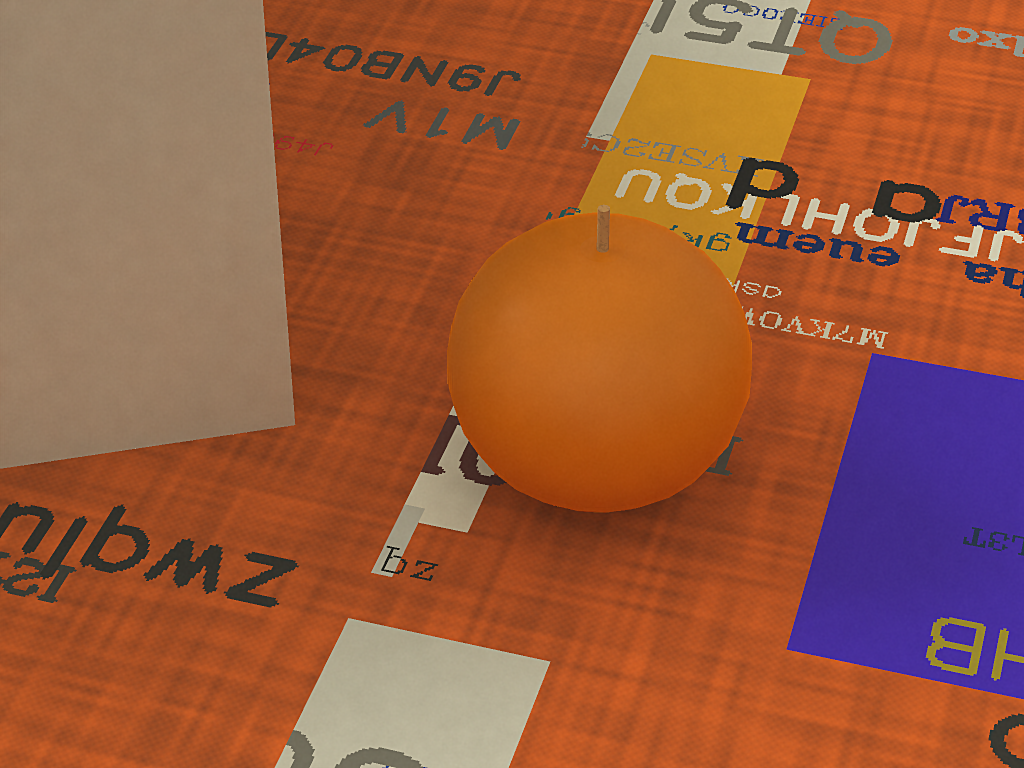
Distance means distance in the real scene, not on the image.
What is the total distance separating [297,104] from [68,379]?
0.150 m

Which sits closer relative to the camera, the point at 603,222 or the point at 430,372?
the point at 603,222

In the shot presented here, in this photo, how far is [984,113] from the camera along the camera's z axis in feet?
2.075

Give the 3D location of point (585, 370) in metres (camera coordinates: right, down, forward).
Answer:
(0.015, -0.003, 0.471)

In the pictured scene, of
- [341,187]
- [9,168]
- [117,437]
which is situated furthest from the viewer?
[341,187]

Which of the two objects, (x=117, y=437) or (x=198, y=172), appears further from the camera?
(x=117, y=437)

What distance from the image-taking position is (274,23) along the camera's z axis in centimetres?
66.8

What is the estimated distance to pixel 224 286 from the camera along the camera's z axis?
1.657 feet

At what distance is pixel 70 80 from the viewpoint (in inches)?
18.33

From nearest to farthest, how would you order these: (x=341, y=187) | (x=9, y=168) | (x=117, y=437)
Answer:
(x=9, y=168) < (x=117, y=437) < (x=341, y=187)

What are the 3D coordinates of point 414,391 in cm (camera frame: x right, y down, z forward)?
(-2.2, 0.2, 54.3)

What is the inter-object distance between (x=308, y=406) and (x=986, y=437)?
153mm

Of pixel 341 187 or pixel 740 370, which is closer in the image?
pixel 740 370

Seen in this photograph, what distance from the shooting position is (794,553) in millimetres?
501

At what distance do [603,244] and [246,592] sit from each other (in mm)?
103

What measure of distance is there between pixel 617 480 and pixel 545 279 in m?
0.043

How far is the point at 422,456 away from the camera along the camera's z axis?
525 mm

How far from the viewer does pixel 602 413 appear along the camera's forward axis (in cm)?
47.3

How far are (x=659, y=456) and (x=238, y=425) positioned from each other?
0.341 feet

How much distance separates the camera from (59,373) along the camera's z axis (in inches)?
20.06

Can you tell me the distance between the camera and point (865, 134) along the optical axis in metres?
0.625

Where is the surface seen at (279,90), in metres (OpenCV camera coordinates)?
(-0.063, -0.079, 0.641)
